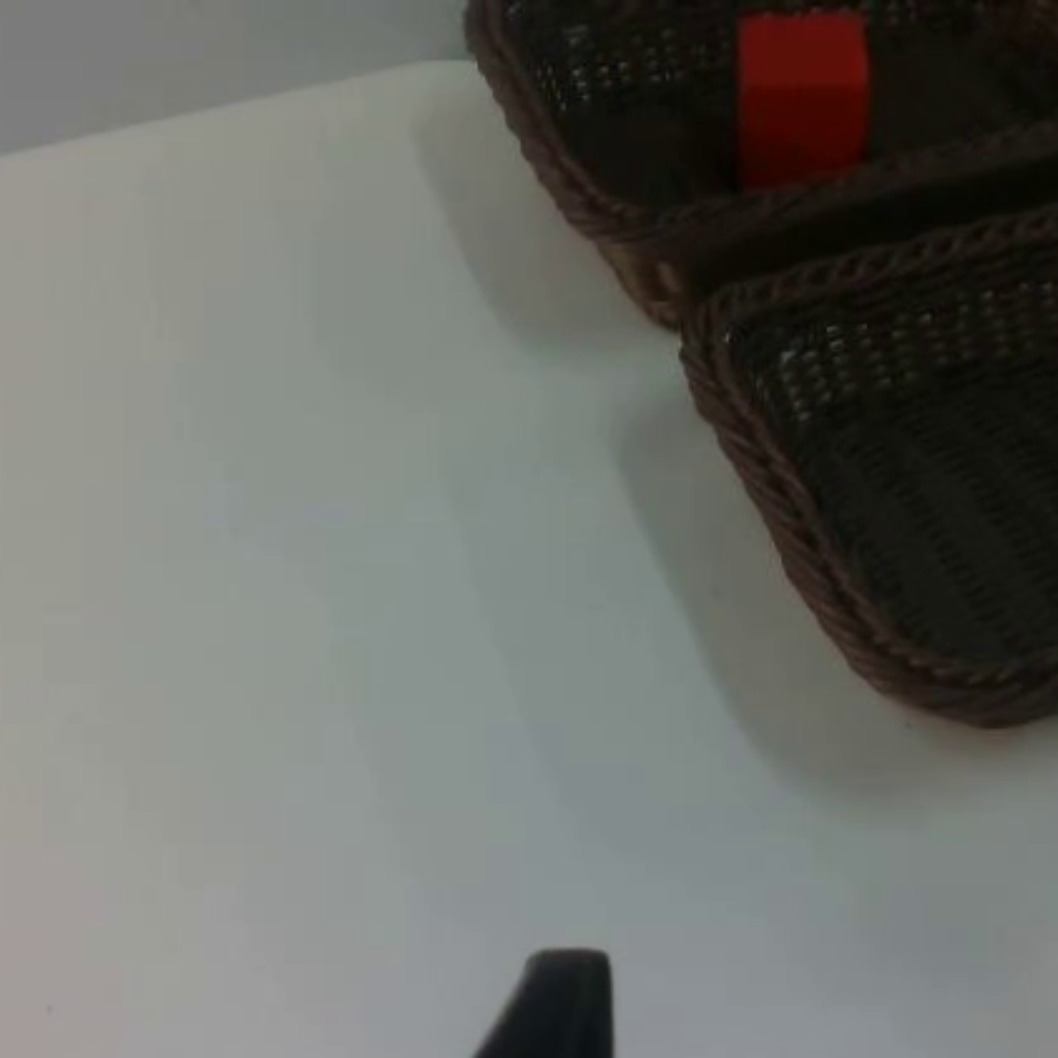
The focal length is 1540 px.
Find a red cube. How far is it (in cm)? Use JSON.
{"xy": [805, 64], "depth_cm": 60.0}
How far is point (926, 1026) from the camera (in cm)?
42.0
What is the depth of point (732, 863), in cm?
45.4
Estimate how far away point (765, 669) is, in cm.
49.9
